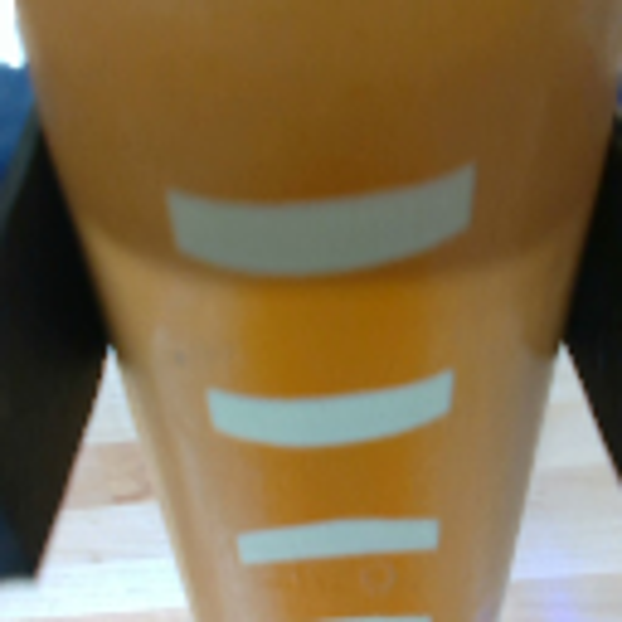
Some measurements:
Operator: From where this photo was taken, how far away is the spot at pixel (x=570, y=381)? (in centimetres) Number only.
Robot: 29.3
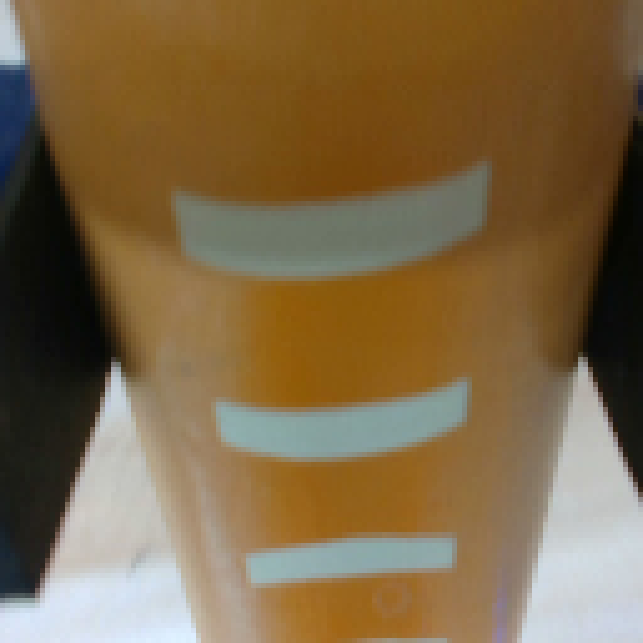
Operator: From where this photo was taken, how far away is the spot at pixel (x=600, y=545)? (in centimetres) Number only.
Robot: 14.8
